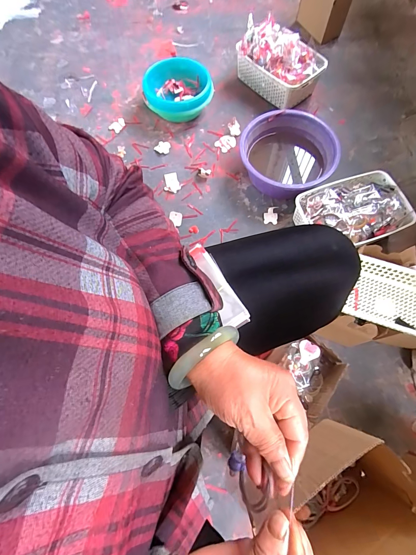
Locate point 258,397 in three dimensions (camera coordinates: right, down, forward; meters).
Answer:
(0.038, 0.089, 0.212)

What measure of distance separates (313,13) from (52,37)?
113.1 centimetres

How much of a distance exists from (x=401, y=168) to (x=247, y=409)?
1.070 metres

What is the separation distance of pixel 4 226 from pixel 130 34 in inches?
60.09

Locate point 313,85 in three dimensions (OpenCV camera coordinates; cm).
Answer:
(37.1, -67.5, 100.1)

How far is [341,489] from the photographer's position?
0.478 m

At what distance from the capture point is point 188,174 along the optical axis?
945 mm

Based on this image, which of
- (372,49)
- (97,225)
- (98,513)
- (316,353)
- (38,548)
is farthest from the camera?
(372,49)

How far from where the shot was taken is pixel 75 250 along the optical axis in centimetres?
18.0

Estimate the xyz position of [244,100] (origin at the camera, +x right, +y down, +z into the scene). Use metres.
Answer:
(0.139, -0.664, 1.069)

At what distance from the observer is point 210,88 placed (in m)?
0.957

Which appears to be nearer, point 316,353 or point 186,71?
point 316,353

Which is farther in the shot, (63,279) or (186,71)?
(186,71)

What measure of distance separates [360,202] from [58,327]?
838mm

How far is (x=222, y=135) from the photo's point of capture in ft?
3.274

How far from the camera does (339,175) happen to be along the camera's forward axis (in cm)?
82.1

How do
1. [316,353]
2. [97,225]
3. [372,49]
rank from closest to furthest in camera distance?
[97,225]
[316,353]
[372,49]

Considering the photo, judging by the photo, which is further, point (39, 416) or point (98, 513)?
point (98, 513)

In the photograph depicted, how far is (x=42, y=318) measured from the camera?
143 mm

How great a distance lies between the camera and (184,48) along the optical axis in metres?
1.163

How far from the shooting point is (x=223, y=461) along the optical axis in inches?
26.07

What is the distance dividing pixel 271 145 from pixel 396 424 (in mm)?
880

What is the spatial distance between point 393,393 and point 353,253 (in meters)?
0.539
